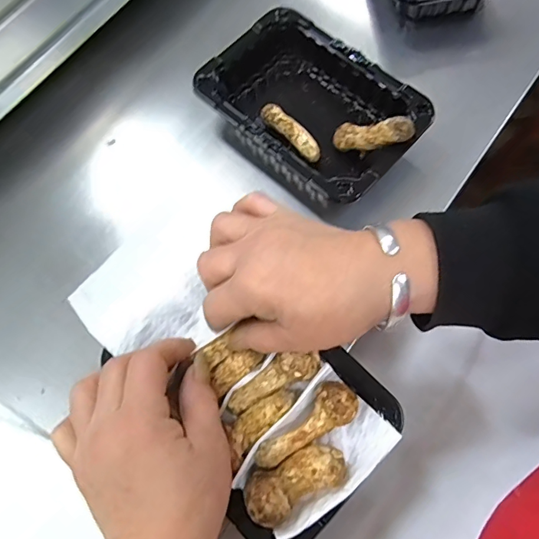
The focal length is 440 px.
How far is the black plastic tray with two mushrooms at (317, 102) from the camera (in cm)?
39.9
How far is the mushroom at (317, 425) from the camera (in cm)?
28.9
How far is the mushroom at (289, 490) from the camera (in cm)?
27.7
